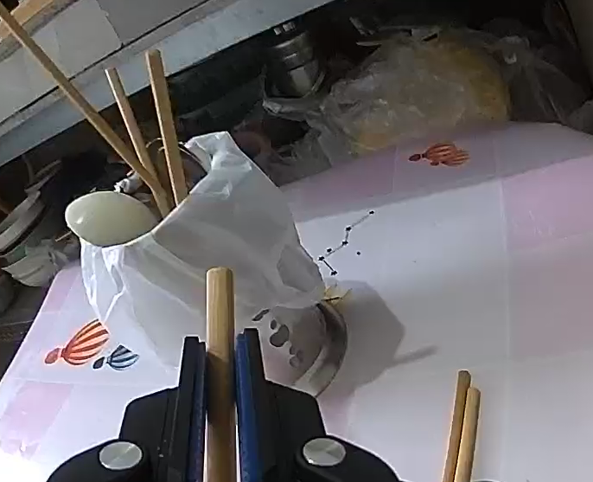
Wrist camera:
- I need the actual distance from the spot at (x=581, y=267) to the spot at (x=417, y=240), not the on-screen one. Give it in inches.
- 5.6 in.
- I need the actual distance from the spot at (x=539, y=402) to the spot at (x=536, y=308), not the on-screen one. Give it in inches.
- 2.7 in.
- I need the actual distance from the spot at (x=66, y=311) to the spot at (x=574, y=94), not the on-screen one. Give it in inches.
- 25.6 in.
